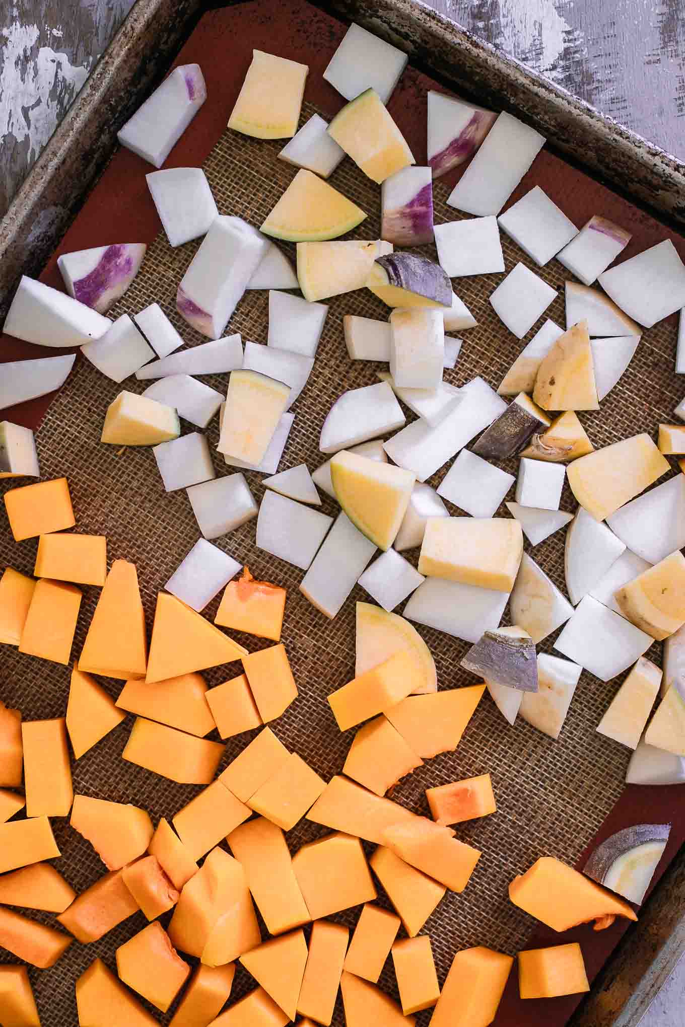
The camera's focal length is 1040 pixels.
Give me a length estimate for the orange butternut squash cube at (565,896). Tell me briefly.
Lengthwise, the orange butternut squash cube at (565,896) comes in at around 0.052 meters.
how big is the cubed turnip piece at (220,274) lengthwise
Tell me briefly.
The longest side of the cubed turnip piece at (220,274) is approximately 0.046 meters.
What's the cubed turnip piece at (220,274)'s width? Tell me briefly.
Measured across, the cubed turnip piece at (220,274) comes to 0.024 meters.
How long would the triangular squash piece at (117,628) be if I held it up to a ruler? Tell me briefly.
At its longest, the triangular squash piece at (117,628) measures roughly 0.047 meters.
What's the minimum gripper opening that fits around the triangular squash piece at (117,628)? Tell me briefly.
The width of the triangular squash piece at (117,628) is 0.021 meters.
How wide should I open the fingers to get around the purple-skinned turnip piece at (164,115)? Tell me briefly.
Measured across, the purple-skinned turnip piece at (164,115) comes to 0.019 meters.
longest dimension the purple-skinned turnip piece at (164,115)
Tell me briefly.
From one end to the other, the purple-skinned turnip piece at (164,115) is roughly 0.042 meters.
